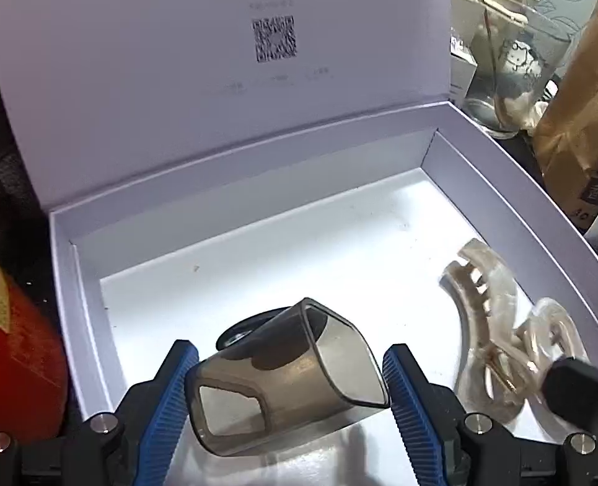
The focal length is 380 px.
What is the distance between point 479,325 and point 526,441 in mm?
91

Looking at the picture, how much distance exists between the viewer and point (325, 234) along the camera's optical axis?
0.673 feet

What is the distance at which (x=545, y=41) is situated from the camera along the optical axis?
208 mm

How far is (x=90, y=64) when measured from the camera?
0.114 metres

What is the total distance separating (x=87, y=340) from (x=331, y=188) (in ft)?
0.492

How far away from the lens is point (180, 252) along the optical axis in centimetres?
19.0

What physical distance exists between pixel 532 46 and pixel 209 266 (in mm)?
319

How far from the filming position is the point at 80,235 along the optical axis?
0.482 ft

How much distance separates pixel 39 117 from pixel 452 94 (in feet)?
0.824

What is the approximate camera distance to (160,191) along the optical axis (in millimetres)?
158

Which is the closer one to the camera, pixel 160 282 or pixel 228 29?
pixel 228 29

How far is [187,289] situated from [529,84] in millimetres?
300

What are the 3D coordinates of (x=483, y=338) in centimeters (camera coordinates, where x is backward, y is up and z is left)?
(-14.7, -4.1, -8.0)

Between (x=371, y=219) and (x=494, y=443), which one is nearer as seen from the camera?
(x=494, y=443)

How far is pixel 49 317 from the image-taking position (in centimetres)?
15.9

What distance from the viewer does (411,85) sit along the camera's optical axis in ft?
0.614

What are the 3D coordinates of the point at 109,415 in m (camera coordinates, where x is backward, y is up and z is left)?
(-0.073, -0.040, 0.044)

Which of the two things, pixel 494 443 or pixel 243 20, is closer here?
pixel 494 443

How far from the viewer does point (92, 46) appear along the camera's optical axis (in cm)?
11.1

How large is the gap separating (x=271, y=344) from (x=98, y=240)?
10.9 centimetres

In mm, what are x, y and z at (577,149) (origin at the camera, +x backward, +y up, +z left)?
(-209, 66, -196)

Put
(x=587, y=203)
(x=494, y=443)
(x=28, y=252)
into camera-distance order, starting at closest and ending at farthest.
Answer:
(x=494, y=443) → (x=28, y=252) → (x=587, y=203)

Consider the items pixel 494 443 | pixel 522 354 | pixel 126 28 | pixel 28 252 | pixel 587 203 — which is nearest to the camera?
pixel 494 443
